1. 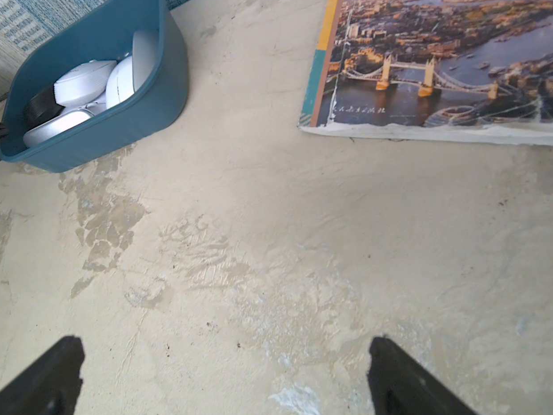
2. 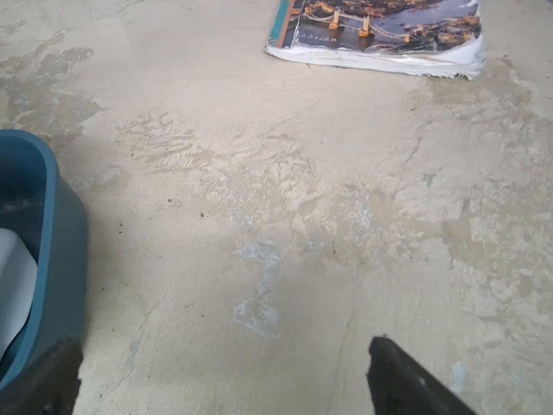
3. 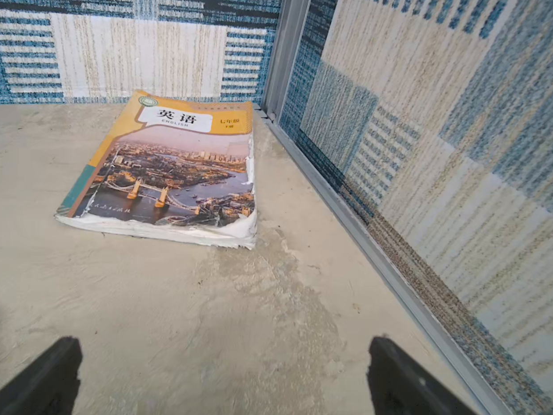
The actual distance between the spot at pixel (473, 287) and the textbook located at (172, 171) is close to 12 in.
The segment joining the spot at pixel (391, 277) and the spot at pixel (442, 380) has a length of 4 in.
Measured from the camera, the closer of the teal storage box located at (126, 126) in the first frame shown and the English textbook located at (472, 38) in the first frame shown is the English textbook.
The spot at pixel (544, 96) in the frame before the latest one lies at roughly 11 in from the camera.
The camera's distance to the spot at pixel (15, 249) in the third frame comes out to 9 in.
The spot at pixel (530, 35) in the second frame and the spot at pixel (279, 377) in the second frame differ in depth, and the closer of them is the spot at pixel (279, 377) in the second frame.
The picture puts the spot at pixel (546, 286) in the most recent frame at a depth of 11 in.
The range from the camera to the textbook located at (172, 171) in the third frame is 13 in.
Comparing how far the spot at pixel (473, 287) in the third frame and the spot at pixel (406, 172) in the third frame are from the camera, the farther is the spot at pixel (406, 172) in the third frame.
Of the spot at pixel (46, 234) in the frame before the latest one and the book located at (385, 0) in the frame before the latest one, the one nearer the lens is the spot at pixel (46, 234) in the frame before the latest one.
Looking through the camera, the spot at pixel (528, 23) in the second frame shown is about 13 in away.
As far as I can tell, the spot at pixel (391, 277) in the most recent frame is 13 in from the camera.
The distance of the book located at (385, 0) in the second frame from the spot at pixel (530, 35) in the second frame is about 5 in.
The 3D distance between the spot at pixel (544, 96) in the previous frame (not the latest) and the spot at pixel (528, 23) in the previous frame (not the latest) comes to 4 in.
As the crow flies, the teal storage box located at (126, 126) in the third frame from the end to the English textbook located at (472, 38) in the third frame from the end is 12 in.
